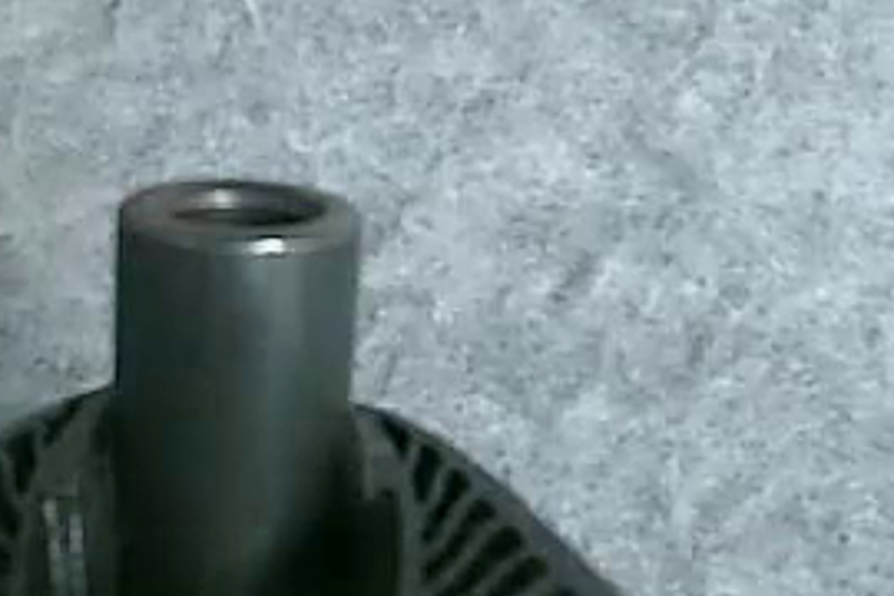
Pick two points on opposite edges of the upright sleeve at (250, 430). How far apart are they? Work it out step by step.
Actual span ≈ 1.8 cm
Edges: (116, 429), (351, 431)
Span in pixels = √((351 - 116)² + (431 - 429)²) = 235 px
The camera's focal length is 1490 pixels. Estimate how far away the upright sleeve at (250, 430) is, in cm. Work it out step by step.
Depth = focal length · actual span / span in pixels = 1490 · 1.8 / 235 = 11.4 cm
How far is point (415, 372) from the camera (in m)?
0.199
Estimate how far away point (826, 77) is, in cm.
23.9
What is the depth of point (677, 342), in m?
0.208
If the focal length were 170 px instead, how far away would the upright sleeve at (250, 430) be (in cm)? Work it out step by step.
Depth = focal length · actual span / span in pixels = 170 · 1.8 / 235 = 1.3 cm
